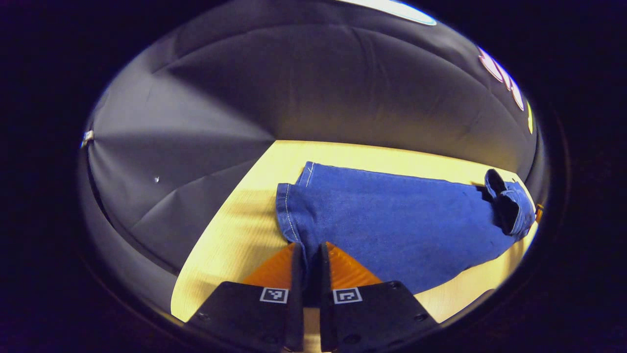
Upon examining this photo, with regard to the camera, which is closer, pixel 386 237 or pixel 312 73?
pixel 386 237

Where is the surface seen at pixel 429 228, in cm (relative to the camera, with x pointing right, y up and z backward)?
(14.5, -6.9, -14.6)

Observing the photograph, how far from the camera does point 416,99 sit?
0.20m

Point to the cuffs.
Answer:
(283, 208)

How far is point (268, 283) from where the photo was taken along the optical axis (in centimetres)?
6.8

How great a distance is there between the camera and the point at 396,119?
25.0 centimetres

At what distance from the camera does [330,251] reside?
0.370ft

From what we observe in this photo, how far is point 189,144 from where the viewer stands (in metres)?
0.25

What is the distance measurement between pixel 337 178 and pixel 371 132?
155mm

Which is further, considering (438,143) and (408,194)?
(438,143)

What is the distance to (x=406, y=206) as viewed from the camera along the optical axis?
178 mm

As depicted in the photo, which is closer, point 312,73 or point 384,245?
point 384,245

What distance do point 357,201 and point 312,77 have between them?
229mm

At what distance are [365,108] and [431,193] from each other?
0.20m

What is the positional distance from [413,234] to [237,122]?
1.206 feet

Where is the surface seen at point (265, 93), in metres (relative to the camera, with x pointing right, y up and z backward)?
(-0.086, 0.176, -0.237)

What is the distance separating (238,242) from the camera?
13.7cm

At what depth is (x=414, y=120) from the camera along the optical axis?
9.43 inches
